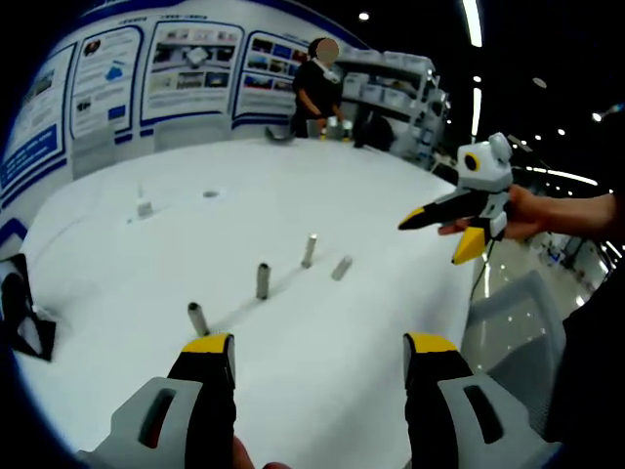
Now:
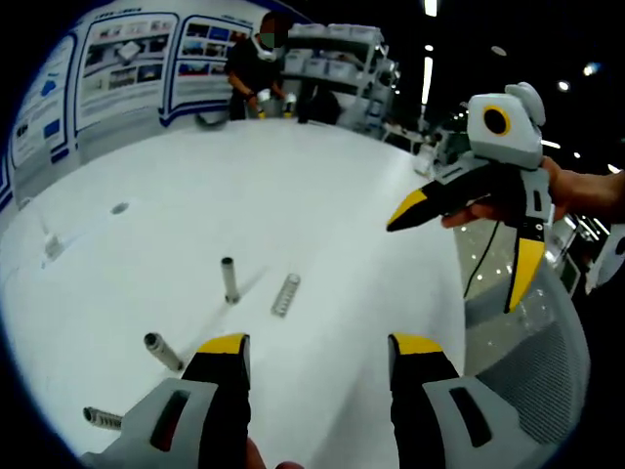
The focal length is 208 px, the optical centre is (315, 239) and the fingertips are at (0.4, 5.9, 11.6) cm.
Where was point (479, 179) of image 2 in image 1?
[461, 201]
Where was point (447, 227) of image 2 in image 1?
[441, 234]
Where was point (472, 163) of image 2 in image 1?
[459, 192]
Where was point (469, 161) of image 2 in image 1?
[458, 190]
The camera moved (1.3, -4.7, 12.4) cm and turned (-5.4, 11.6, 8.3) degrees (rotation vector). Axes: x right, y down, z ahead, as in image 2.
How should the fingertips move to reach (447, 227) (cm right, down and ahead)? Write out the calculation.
Same point in image 1: (441, 234)
Lens distortion: too large to triangulate
Depth ≈ 18.5 cm
Right of the camera ≈ 13.7 cm
Down from the camera ≈ -1.3 cm
Offset = (right, down, depth) - fingertips = (13.7, -1.3, 18.5) - (0.4, 5.9, 11.6) = (13.3, -7.2, 6.9) cm
Between the fingers? no
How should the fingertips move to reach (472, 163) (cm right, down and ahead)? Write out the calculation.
Same point in image 1: (459, 192)
Lens distortion: too large to triangulate
Depth ≈ 15.0 cm
Right of the camera ≈ 15.2 cm
Down from the camera ≈ -7.4 cm
Offset = (right, down, depth) - fingertips = (15.2, -7.4, 15.0) - (0.4, 5.9, 11.6) = (14.8, -13.3, 3.4) cm
Between the fingers? no
